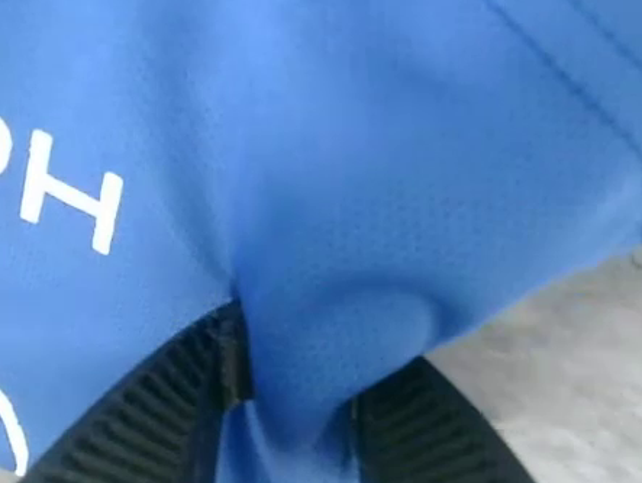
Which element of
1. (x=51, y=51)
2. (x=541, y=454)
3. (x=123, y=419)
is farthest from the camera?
(x=541, y=454)

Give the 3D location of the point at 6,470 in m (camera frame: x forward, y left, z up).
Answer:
(0.187, 0.088, -0.064)

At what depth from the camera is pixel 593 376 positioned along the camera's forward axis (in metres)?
0.14

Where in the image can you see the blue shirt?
[361,90]

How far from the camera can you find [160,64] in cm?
11.9

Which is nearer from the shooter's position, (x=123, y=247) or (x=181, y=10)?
(x=181, y=10)

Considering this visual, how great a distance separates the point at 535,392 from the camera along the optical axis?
0.15m

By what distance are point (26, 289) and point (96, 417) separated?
62 mm

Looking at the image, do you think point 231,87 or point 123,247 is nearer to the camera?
point 231,87

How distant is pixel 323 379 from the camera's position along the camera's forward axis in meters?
0.12

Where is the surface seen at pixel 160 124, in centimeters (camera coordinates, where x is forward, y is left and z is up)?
(12.4, 3.1, 2.2)

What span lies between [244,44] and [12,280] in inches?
3.05

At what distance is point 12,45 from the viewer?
122 millimetres

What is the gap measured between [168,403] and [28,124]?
0.07m

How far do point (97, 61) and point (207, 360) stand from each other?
0.191ft

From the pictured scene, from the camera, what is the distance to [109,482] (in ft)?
0.29

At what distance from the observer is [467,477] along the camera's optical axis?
0.09m

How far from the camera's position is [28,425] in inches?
6.46
